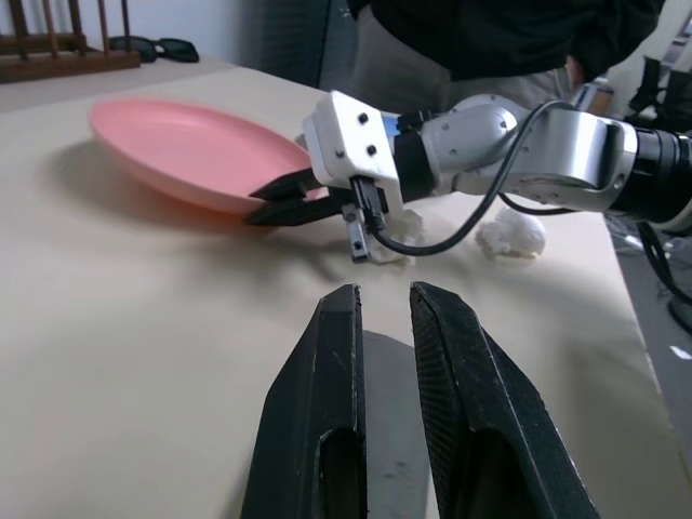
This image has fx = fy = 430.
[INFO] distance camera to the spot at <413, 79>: 84.6 cm
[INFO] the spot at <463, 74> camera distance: 81.4 cm
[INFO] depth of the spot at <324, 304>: 8.5 cm
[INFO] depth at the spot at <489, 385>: 6.4 cm
